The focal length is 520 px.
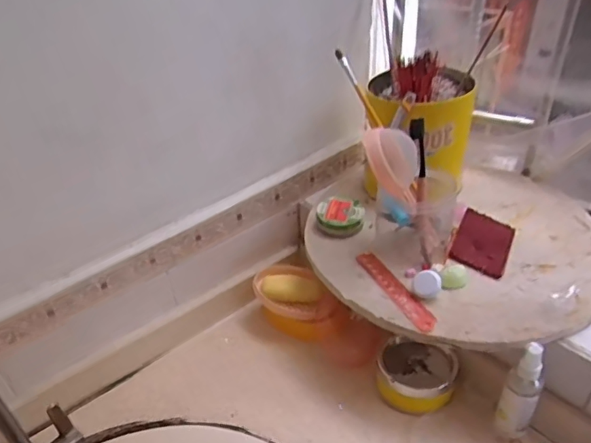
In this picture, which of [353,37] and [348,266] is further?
[353,37]

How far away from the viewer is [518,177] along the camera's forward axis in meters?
0.851

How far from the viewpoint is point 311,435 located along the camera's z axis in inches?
24.61

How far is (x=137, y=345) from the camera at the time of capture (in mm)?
734

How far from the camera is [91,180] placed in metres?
0.648

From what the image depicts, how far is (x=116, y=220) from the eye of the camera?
0.670 m

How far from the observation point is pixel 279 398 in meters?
0.675

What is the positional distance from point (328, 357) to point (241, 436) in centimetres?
16.8

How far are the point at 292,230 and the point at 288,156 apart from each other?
123 mm

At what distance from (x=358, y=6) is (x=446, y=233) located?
37.0cm

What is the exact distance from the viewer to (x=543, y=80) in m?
0.823

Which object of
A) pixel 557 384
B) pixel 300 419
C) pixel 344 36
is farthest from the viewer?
pixel 344 36

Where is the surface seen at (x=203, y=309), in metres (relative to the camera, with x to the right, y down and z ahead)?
(-0.146, 0.139, 0.790)

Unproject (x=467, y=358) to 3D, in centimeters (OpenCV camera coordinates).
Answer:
(21.9, 17.7, 65.4)

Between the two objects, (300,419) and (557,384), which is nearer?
(557,384)

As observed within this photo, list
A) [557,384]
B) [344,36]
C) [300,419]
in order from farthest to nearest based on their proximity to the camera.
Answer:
1. [344,36]
2. [300,419]
3. [557,384]

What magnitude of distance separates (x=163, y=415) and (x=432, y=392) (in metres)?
0.358

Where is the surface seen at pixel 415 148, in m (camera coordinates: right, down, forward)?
(0.143, -0.084, 0.651)

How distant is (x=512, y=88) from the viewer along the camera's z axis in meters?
0.901

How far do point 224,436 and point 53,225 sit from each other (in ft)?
1.119

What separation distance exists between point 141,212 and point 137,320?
0.157 m

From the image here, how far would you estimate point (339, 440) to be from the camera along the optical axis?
618 mm

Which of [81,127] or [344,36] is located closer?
[81,127]
